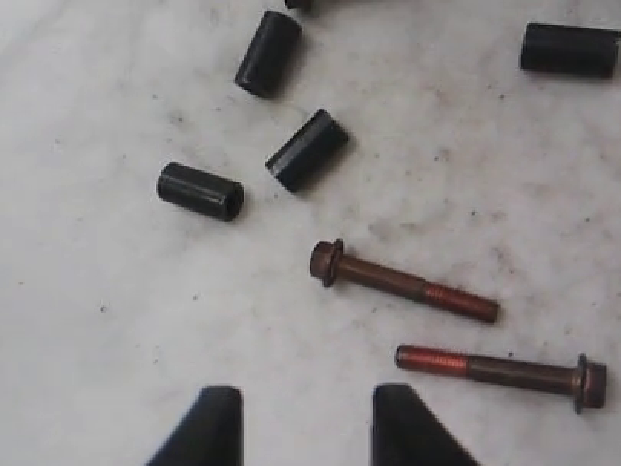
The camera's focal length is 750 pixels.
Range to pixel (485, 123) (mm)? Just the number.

299

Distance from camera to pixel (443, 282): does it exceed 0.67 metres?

Nope

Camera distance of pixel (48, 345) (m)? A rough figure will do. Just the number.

0.34

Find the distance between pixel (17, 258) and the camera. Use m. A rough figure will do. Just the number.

0.35

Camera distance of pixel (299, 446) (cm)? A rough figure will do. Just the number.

30

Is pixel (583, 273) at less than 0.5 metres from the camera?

Yep

